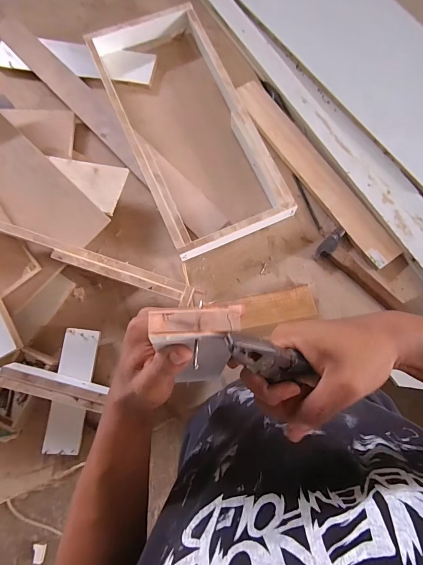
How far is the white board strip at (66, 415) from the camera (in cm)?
66.1
